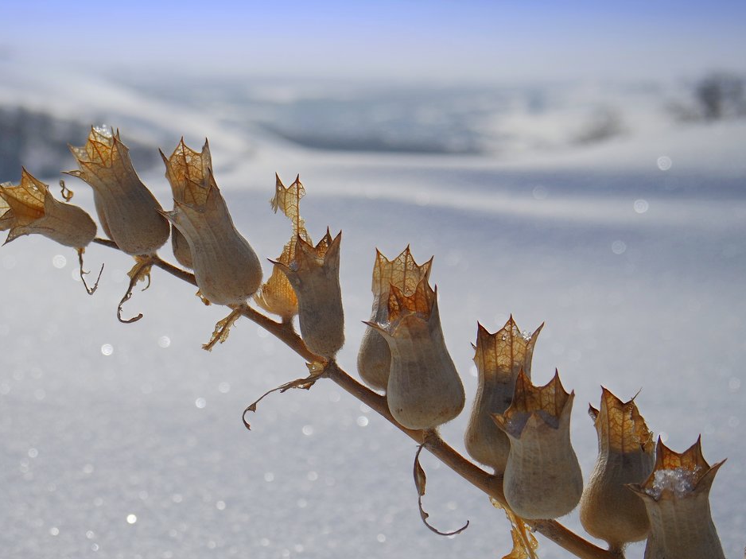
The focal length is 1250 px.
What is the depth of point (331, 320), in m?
0.182
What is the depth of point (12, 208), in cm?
18.8
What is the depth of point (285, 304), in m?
0.192
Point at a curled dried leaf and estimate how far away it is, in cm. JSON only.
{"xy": [519, 556], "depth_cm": 19.3}
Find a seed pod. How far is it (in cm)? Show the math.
Location: (210, 229)
Edge pixels: (177, 145), (240, 304)
Apparent size = √((240 − 177)² + (304 − 145)²) = 171 px
True size ≈ 2.5 cm
Depth = focal length × true size / apparent size = 1250 × 2.5 / 171 = 18.3 cm
